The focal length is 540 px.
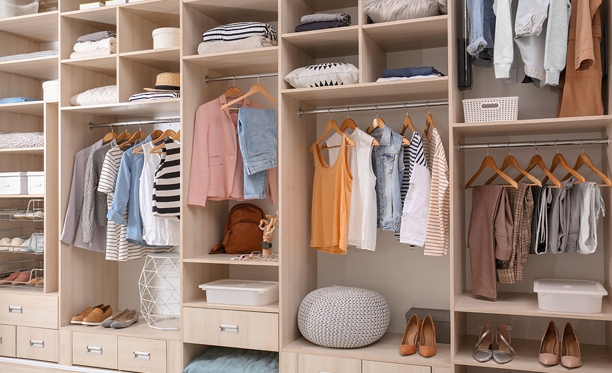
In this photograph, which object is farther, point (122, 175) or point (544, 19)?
point (122, 175)

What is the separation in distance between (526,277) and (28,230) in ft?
11.2

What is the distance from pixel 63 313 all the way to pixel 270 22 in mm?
2267

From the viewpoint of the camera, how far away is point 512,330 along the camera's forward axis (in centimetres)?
297

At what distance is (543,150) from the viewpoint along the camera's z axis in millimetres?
2930

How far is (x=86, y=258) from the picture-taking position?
3.59m

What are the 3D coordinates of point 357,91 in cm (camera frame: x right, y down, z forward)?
(27, -50, 284)

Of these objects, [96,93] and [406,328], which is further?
[96,93]

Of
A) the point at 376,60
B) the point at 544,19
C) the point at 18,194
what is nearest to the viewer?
the point at 544,19

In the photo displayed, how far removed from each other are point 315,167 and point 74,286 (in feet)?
5.77

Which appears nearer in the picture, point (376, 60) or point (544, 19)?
point (544, 19)

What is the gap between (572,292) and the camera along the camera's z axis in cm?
242

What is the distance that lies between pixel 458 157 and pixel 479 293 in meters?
0.70

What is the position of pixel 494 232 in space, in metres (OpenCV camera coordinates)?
(0.95, 0.23, 2.71)

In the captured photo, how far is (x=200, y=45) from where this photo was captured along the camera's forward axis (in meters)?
3.06

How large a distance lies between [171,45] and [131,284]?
174 centimetres

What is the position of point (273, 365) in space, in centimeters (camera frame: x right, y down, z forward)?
(-18, 96, 291)

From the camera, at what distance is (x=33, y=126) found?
13.3 ft

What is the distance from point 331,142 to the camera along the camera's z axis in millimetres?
3141

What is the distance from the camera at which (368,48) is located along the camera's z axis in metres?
2.83

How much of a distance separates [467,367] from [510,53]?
1655 mm

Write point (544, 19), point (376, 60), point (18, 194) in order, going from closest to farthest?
point (544, 19) → point (376, 60) → point (18, 194)

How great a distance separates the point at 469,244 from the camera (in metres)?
2.79
